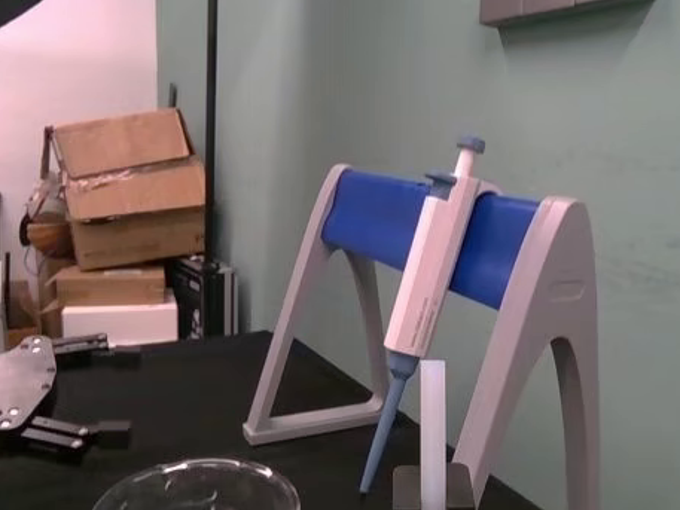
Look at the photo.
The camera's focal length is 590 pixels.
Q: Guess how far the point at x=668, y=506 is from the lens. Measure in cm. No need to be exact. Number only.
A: 66
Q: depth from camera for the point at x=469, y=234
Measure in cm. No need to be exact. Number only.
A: 38
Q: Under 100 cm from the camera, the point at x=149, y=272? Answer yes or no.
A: no
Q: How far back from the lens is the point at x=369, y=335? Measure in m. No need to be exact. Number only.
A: 0.62
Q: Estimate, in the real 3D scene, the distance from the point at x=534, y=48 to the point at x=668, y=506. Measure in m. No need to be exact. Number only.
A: 0.63
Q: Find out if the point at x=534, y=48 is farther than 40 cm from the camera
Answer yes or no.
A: yes
